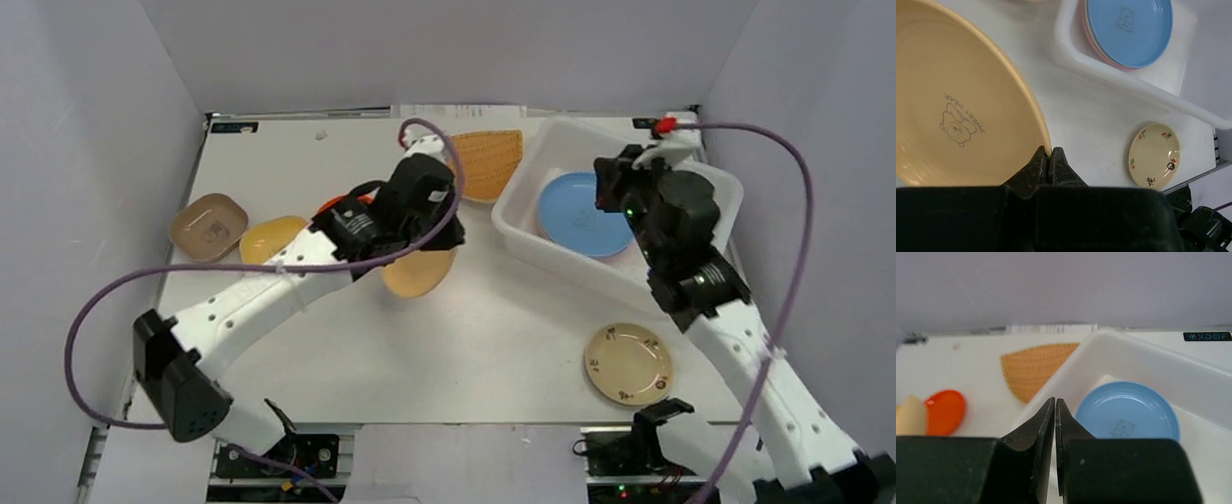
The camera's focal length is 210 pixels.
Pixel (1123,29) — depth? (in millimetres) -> 407
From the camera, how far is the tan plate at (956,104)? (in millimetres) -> 175
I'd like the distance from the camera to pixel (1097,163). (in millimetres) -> 431
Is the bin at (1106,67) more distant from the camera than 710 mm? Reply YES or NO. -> NO
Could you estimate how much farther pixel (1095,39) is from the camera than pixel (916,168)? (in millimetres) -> 156
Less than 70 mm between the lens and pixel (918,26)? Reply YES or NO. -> NO
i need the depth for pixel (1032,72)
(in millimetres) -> 369
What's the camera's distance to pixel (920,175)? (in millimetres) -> 198
